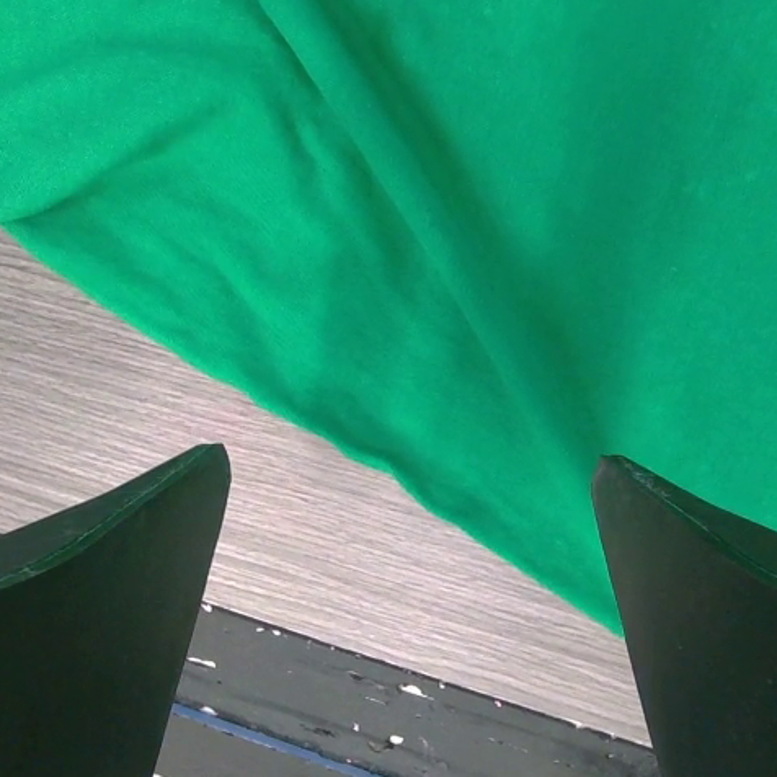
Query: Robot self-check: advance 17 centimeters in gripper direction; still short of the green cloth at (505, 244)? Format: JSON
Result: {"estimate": false}
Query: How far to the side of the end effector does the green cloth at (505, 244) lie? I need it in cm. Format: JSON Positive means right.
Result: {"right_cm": 2.8}
